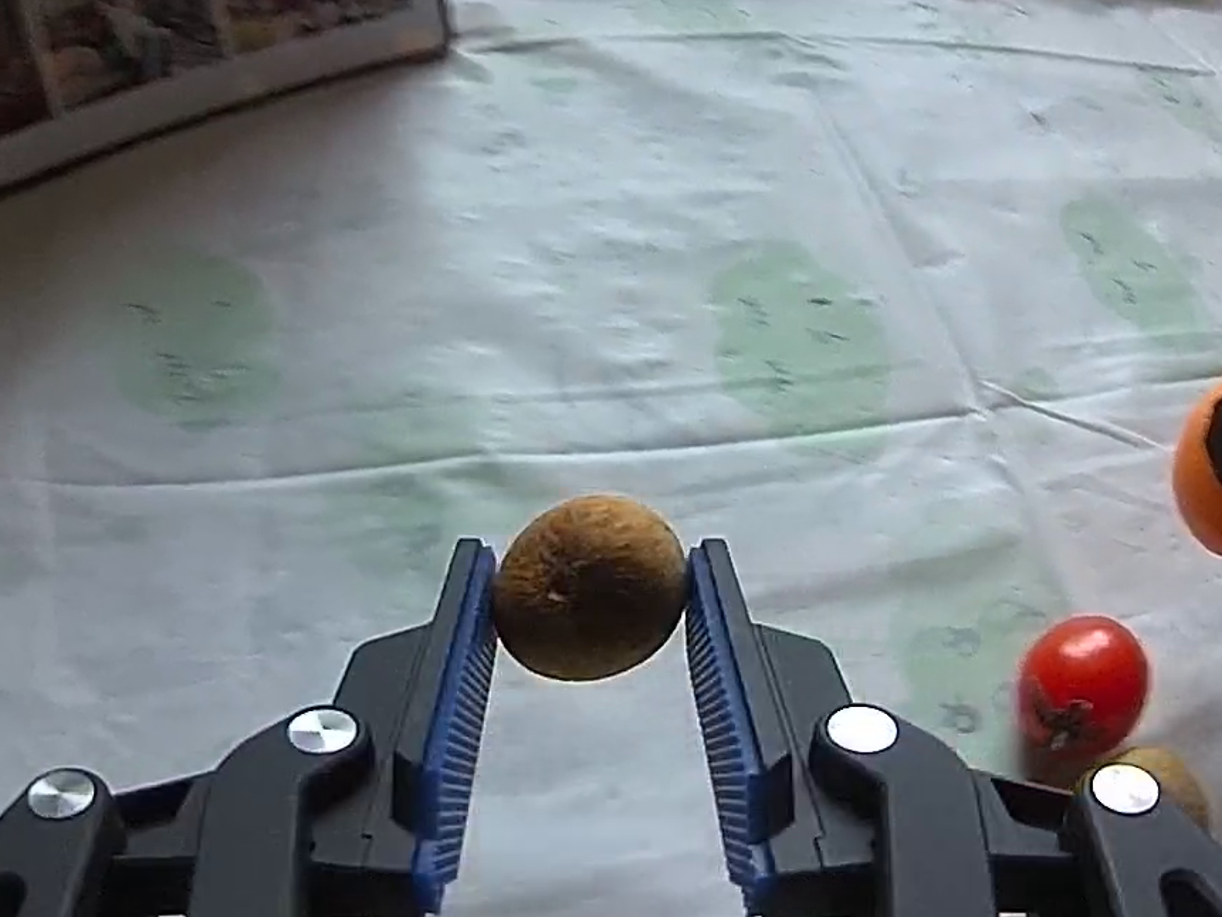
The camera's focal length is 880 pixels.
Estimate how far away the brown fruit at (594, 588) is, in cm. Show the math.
Physical size ≈ 2.5 cm
Endpoints: (494, 588), (684, 588)
Size in the image = 684 − 494 = 190 px
Distance = focal length × physical size / size in the image = 880 × 2.5 / 190 = 11.6 cm
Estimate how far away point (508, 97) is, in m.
0.286
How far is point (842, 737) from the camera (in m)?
0.073
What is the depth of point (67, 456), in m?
0.181
